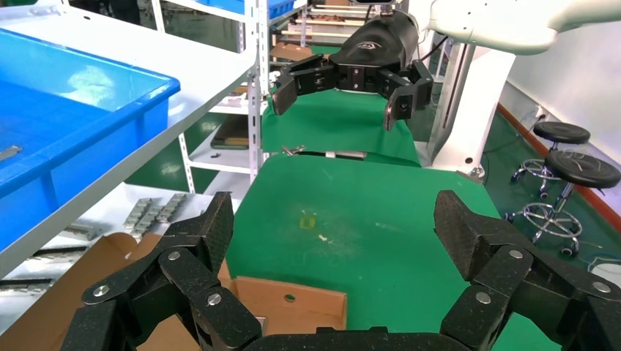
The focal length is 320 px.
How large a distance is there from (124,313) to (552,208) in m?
2.345

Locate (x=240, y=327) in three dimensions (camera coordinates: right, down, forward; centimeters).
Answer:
(-1.7, 3.7, 7.8)

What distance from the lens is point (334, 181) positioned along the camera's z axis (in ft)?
2.691

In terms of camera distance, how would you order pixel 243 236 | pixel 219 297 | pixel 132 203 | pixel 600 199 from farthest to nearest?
1. pixel 600 199
2. pixel 132 203
3. pixel 243 236
4. pixel 219 297

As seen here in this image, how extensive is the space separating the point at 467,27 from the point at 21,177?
61.1 cm

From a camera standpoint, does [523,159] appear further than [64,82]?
Yes

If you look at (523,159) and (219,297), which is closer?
(219,297)

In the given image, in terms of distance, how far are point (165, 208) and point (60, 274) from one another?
0.269m

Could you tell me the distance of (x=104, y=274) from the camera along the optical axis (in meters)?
0.483

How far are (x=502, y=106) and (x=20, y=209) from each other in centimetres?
416.2

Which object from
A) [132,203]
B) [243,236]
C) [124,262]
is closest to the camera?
[124,262]

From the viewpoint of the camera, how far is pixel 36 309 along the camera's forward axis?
0.392 metres

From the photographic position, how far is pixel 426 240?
66.4 cm

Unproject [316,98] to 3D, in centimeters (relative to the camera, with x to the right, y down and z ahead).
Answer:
(2.4, -35.2, 138.0)

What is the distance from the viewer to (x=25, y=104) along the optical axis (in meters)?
0.405

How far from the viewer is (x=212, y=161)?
1.717 metres

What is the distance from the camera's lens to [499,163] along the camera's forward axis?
266.2 cm

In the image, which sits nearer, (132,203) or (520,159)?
(132,203)

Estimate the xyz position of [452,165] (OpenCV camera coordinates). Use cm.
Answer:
(88.4, -8.7, 199.4)

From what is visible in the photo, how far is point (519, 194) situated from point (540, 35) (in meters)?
2.167

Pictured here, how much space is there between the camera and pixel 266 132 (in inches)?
55.44

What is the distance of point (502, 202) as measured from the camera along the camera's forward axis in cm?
222.0

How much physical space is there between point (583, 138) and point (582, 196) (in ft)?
1.659
